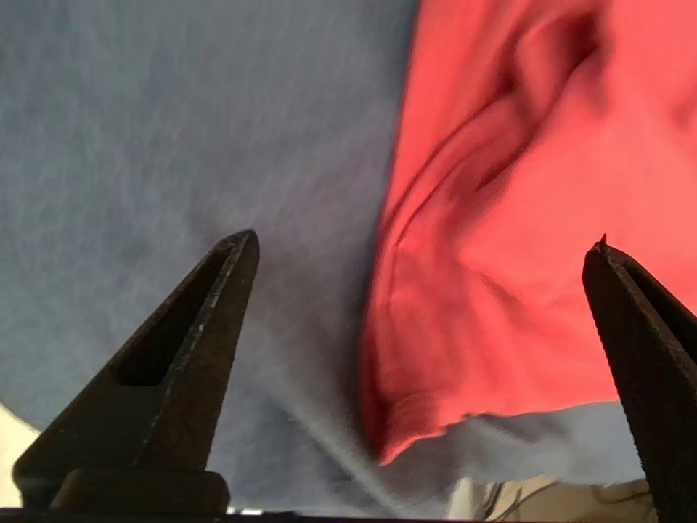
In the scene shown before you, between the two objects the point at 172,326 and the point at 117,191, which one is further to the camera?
the point at 117,191

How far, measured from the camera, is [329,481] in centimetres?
17.7

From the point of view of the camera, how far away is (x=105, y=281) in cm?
16.7

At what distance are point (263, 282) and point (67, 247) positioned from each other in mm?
64

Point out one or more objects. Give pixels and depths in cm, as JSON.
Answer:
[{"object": "garment", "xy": [573, 181], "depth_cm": 14.2}, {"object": "bed sheet", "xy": [137, 144], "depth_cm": 15.3}]

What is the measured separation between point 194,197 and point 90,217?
3.3 centimetres

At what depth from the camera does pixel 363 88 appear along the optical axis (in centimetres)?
15.3

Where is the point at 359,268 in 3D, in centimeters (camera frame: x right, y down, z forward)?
(0.4, 0.3, 17.1)

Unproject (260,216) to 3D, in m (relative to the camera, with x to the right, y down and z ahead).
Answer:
(-0.029, -0.015, 0.162)

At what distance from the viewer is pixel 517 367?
0.172 metres

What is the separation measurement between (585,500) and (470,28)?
140.6 centimetres

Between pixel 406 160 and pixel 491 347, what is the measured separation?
0.241 ft

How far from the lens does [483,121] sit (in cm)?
14.8

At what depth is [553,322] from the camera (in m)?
0.172

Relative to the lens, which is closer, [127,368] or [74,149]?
[127,368]

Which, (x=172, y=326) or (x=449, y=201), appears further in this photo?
(x=449, y=201)

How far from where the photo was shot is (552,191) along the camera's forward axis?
0.460ft

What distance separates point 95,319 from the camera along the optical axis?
0.175m
